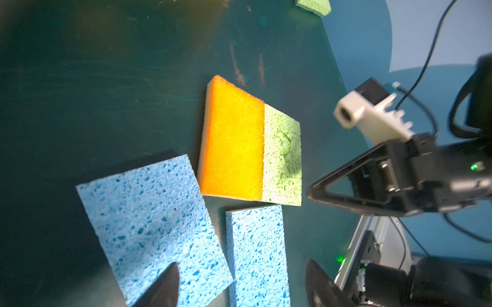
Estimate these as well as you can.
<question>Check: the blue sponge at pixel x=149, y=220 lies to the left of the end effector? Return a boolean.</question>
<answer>True</answer>
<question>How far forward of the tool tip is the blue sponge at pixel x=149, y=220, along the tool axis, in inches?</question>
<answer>~1.5 in</answer>
